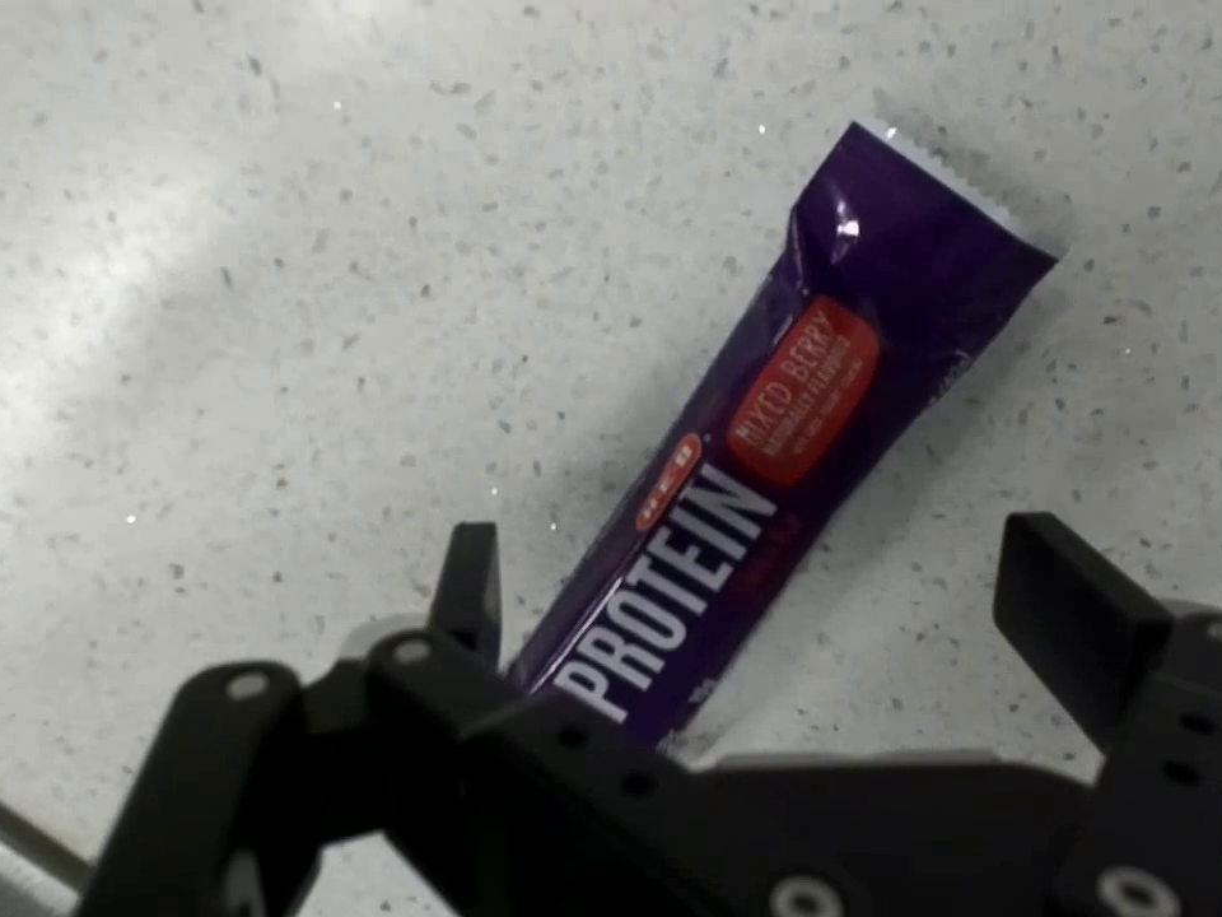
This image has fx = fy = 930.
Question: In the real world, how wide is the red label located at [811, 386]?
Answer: It measures about 19 millimetres.

